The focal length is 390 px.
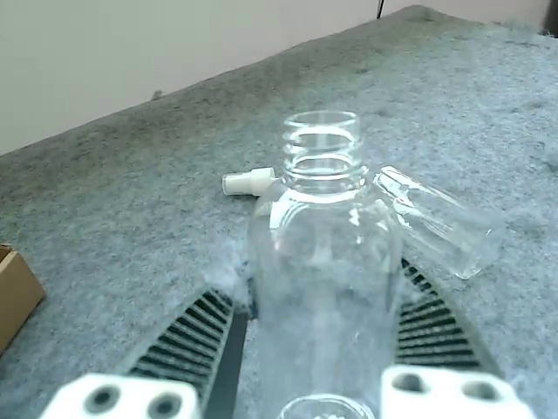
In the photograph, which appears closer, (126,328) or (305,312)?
(305,312)

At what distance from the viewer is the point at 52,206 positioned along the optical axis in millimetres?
336

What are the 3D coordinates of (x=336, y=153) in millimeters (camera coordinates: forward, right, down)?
(104, 15, -15)

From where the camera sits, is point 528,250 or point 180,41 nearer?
point 528,250

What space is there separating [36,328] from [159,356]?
0.658ft

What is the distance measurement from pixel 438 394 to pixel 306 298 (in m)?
0.041

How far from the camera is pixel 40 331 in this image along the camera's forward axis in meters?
0.243

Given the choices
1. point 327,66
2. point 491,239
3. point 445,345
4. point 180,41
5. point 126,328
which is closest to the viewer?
point 445,345

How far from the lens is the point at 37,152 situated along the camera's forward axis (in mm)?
405

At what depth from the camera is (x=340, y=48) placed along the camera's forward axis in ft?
1.832

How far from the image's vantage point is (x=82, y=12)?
1.282 feet

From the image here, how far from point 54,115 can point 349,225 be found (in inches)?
16.60

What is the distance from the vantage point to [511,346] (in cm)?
21.3

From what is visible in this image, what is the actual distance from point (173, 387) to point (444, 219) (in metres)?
0.254

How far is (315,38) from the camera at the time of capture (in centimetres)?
58.9

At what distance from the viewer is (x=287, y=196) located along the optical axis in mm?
108

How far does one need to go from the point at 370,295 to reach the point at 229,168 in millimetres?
268

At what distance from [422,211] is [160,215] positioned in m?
0.204

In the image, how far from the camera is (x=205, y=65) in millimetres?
499

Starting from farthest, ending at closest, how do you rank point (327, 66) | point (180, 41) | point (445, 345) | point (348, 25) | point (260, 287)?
point (348, 25)
point (327, 66)
point (180, 41)
point (260, 287)
point (445, 345)

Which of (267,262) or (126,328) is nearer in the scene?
(267,262)

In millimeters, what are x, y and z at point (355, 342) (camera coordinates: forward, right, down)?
(109, 21, 37)

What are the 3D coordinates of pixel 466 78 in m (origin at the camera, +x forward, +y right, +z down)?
(0.458, 0.218, -0.151)
